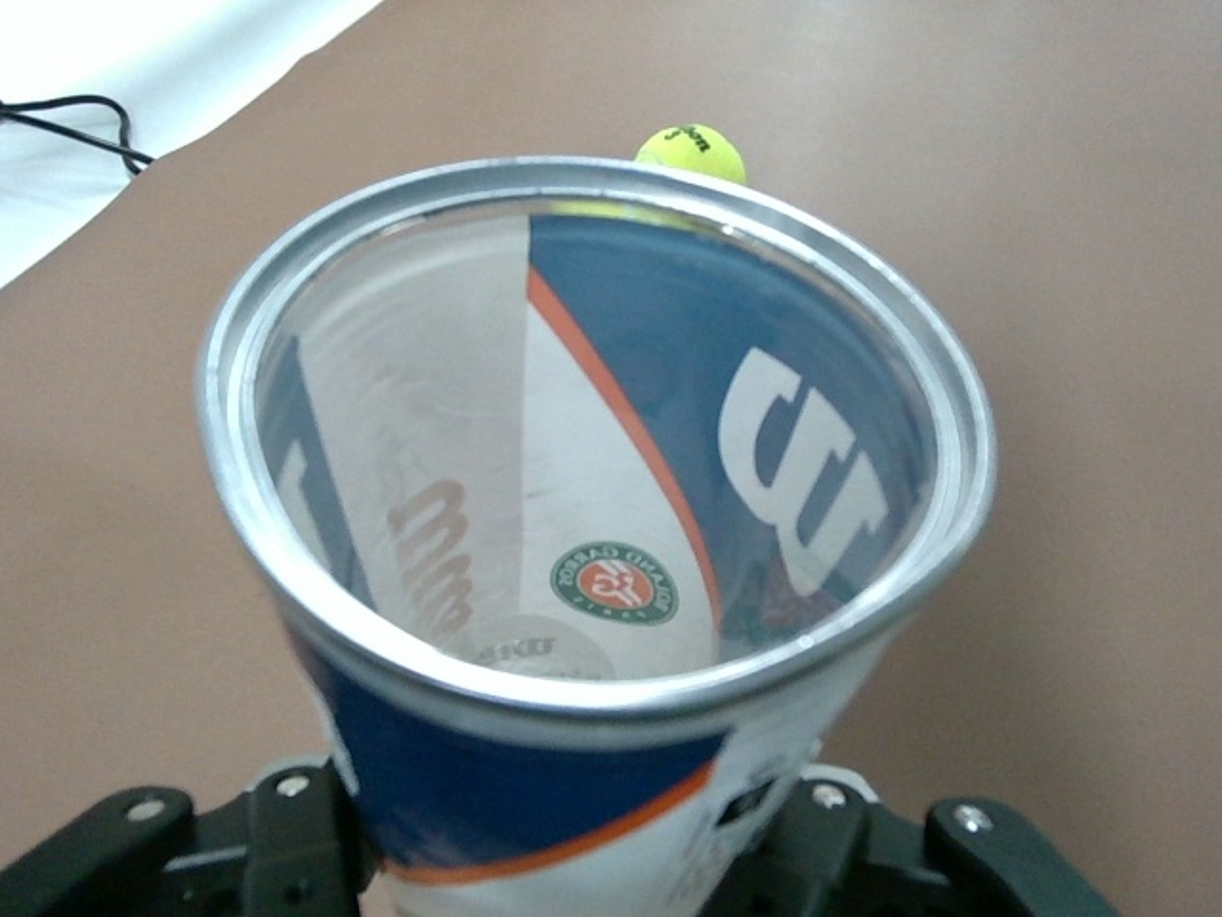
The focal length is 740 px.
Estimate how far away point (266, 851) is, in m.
0.093
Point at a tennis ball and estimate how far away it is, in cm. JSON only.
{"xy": [694, 148], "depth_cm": 39.2}
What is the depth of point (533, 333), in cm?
14.9
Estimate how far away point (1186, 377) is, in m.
0.365
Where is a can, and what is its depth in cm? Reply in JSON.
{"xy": [600, 457], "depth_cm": 16.6}
